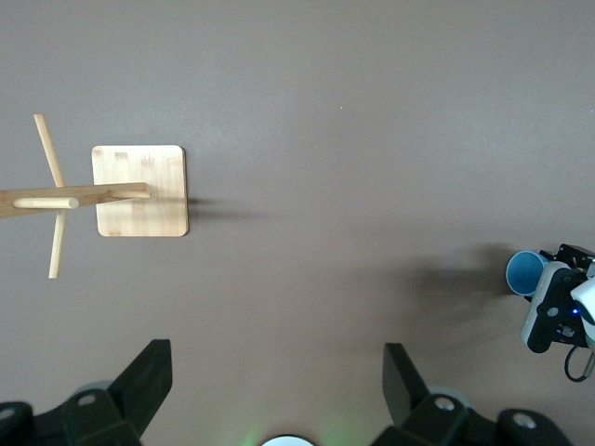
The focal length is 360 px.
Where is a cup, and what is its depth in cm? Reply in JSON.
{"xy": [525, 267], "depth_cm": 58.8}
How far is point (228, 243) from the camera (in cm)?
65.4
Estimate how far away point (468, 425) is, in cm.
9.9
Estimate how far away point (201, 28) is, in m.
0.601
